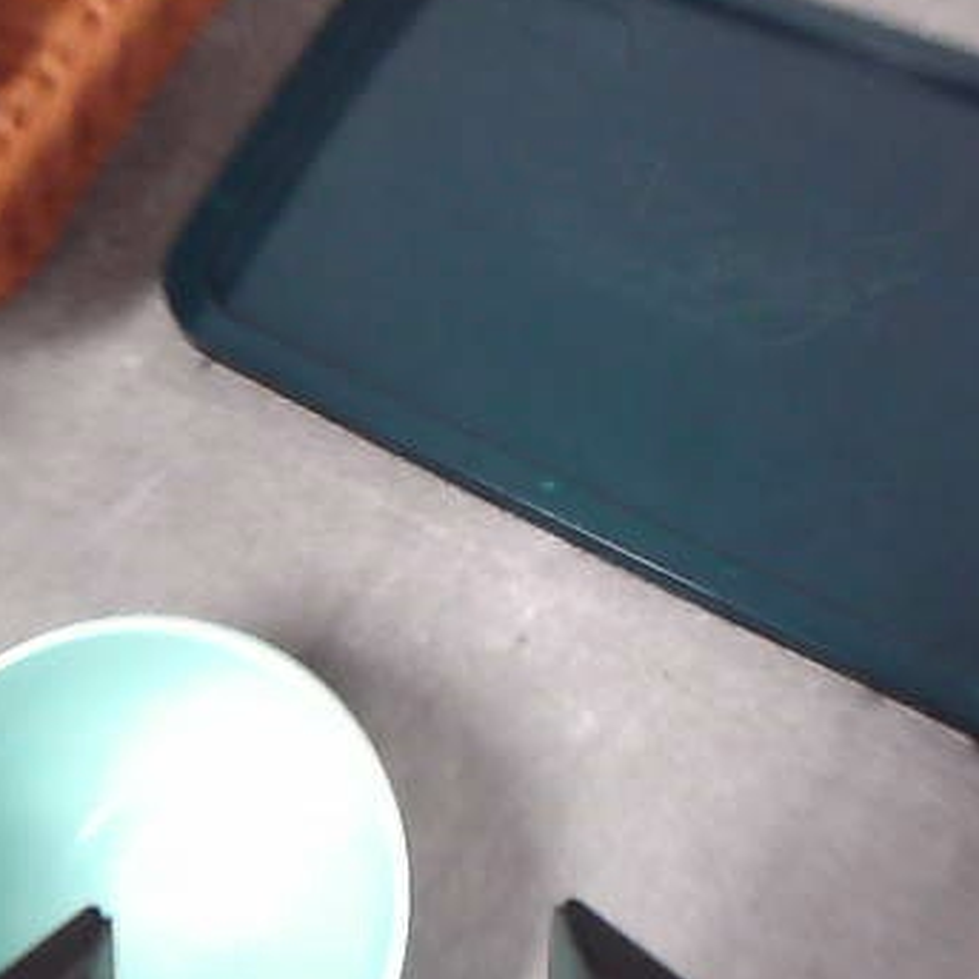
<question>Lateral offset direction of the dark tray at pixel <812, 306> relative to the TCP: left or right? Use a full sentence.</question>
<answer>In the photo, the dark tray at pixel <812, 306> is found to the right of the gripper.</answer>
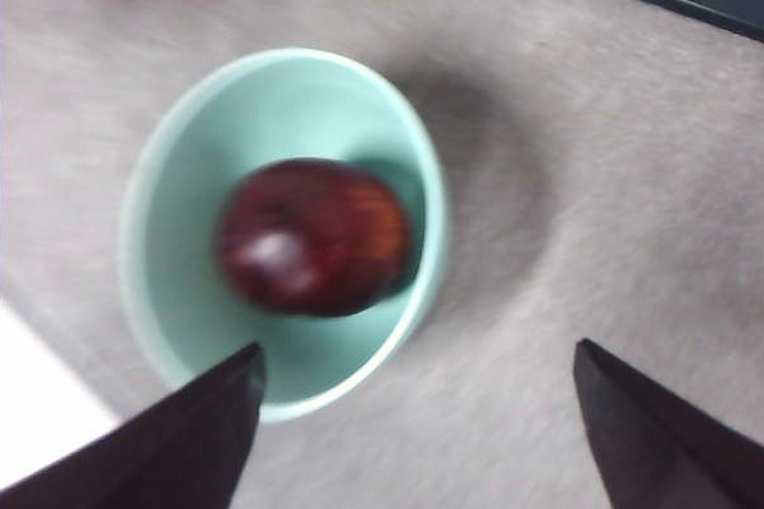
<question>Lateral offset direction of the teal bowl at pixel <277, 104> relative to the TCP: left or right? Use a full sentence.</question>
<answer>In the photo, the teal bowl at pixel <277, 104> is found to the left of the gripper.</answer>
